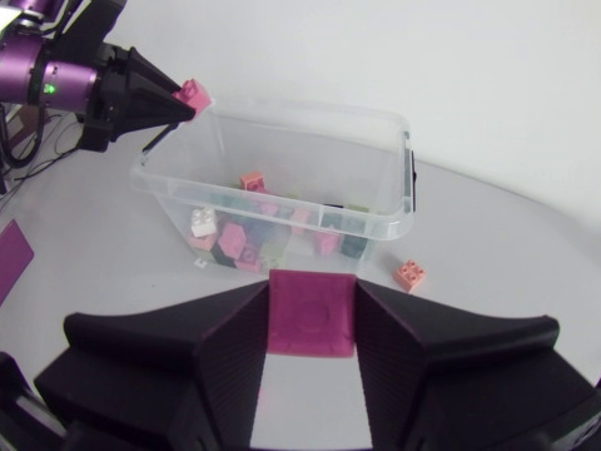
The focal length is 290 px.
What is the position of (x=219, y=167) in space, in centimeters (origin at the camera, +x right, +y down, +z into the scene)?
(-12.6, -8.9, 42.5)

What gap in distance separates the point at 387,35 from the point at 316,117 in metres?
0.24

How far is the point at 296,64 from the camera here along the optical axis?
51.9 cm

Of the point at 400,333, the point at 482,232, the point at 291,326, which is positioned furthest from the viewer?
the point at 482,232

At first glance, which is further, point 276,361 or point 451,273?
point 451,273

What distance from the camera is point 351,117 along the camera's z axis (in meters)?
0.33

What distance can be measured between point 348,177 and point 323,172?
37mm

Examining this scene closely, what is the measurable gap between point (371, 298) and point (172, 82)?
26.4cm

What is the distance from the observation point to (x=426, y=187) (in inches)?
19.31

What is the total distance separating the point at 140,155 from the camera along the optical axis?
0.907ft

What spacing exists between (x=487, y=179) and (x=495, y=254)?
207 mm

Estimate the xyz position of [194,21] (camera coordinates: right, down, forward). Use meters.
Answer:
(-0.263, -0.481, 0.520)

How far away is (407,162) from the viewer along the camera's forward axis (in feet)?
0.90

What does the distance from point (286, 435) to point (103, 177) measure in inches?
25.08

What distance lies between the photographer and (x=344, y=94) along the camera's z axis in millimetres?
526

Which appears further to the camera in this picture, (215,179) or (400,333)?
(215,179)

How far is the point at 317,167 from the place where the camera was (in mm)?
398

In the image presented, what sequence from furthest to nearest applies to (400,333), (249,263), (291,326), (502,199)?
1. (502,199)
2. (249,263)
3. (291,326)
4. (400,333)

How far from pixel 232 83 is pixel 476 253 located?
635 mm

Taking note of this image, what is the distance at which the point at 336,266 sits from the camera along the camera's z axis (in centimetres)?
30.3

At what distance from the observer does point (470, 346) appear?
0.04 meters

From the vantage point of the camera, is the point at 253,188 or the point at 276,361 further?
the point at 253,188

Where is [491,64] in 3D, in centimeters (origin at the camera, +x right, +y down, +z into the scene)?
(32.4, -27.2, 34.7)
